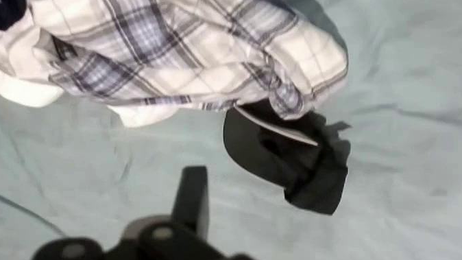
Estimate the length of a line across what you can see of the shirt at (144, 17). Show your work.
Actual size ≈ 32.2 cm
Endpoints: (31, 9), (323, 31)
Size in the image = √((323 − 31)² + (31 − 9)²) = 293 px
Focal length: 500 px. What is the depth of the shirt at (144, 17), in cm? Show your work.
Distance = focal length × actual size / size in the image = 500 × 32.2 / 293 = 54.9 cm
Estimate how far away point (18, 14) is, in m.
0.59
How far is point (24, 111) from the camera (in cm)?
84.4
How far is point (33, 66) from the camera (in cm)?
62.1
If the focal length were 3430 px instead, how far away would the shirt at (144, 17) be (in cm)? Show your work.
Distance = focal length × actual size / size in the image = 3430 × 32.2 / 293 = 376.9 cm
